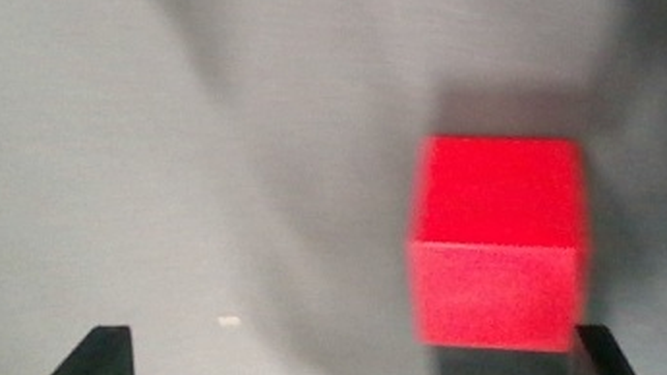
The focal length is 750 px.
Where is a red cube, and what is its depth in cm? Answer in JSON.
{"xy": [499, 250], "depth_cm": 14.8}
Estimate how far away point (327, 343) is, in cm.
22.5
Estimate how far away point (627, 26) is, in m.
0.154
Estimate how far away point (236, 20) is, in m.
0.163
